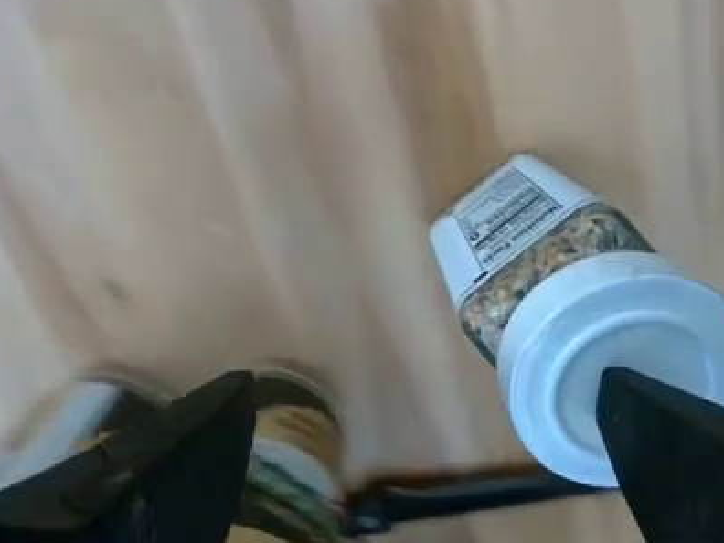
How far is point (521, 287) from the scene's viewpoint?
0.403 ft

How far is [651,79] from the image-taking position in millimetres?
188

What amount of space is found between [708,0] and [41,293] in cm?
24.1

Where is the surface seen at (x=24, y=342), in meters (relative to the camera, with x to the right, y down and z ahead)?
(-0.126, 0.027, 0.220)

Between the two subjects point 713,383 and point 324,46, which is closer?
point 713,383

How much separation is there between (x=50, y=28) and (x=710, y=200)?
22.1 centimetres

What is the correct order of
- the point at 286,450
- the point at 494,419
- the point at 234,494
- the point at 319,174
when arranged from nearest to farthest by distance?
the point at 234,494 → the point at 286,450 → the point at 319,174 → the point at 494,419

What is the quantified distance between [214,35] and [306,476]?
0.136 meters

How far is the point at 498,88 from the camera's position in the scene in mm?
189

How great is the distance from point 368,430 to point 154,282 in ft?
0.326

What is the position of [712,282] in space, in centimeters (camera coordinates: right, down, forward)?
(12.7, 0.4, 21.2)

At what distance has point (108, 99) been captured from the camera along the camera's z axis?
0.190 meters

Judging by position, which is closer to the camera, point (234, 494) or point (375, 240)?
point (234, 494)

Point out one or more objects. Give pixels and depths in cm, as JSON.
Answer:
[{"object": "tan-lidded jar", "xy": [293, 470], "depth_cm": 17.1}, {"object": "white-lidded jar", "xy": [646, 324], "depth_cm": 10.7}]

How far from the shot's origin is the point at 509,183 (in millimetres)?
166

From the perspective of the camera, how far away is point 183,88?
189 mm

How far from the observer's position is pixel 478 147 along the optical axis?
19.5 cm

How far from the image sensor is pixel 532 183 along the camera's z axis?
156 millimetres
